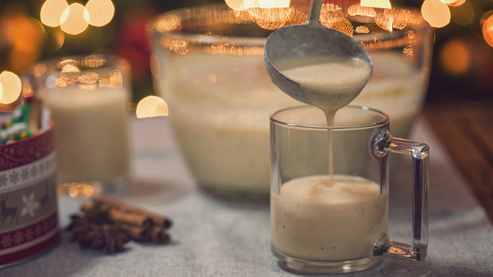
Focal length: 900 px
What's the depth to the star anise pod at (x=98, y=234)? Report lengths in m.
The depth is 0.616 metres.
what depth is the rim of glass bowl at
Report lengths in m.
Roughly 0.741 metres.
What's the depth of the cinnamon stick at (x=135, y=210) in this frame? Report lengths in m.
Somewhere near 0.650 metres.
what is distance of the surface at (x=252, y=56) to the camera
Report lengths in m.
Close to 0.652 metres.
